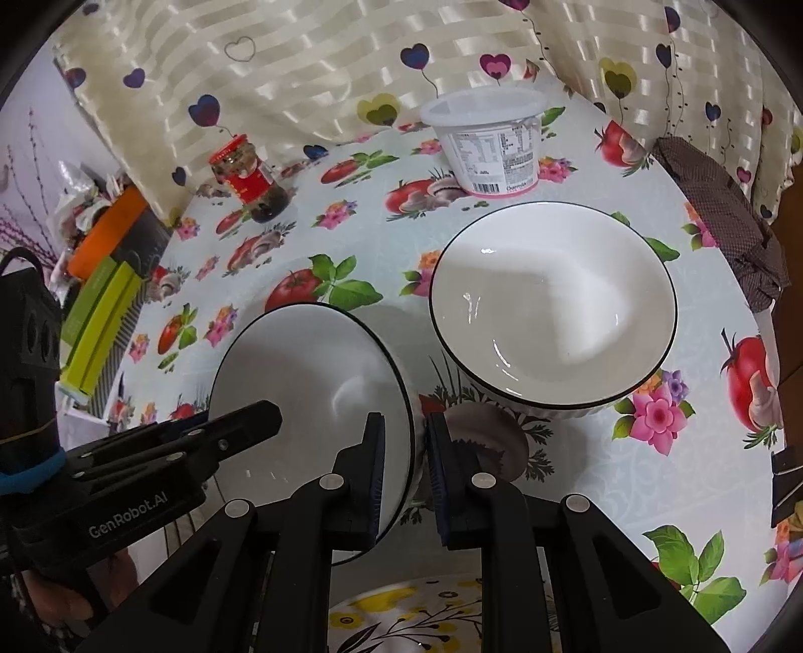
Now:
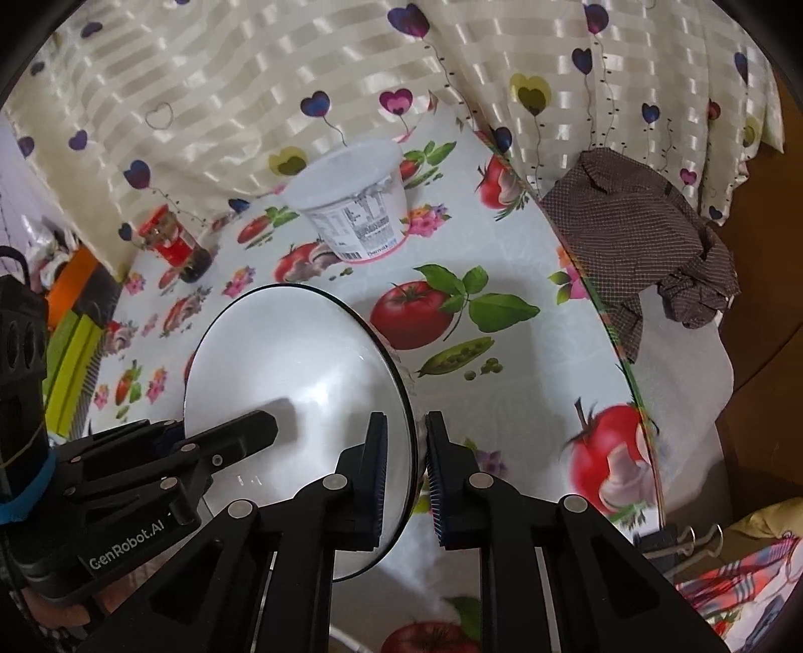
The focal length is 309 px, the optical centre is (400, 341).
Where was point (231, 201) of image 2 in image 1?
[307, 148]
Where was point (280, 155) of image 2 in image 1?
[372, 102]
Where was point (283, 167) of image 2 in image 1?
[372, 114]
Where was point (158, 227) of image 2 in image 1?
[234, 156]
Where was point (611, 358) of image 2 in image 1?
[741, 298]
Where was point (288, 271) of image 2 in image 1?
[403, 202]
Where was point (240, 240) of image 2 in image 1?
[324, 181]
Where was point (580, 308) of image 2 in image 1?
[712, 254]
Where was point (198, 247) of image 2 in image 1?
[275, 184]
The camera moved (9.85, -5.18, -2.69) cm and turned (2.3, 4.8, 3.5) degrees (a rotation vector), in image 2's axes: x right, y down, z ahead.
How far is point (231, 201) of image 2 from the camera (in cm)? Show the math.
Match in image 1: (307, 148)
Lens distortion: too large to triangulate
Depth by eye: about 49.1 cm
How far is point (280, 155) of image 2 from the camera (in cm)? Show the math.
Match in image 1: (372, 102)
Lens distortion: too large to triangulate
Depth by eye: about 42.6 cm
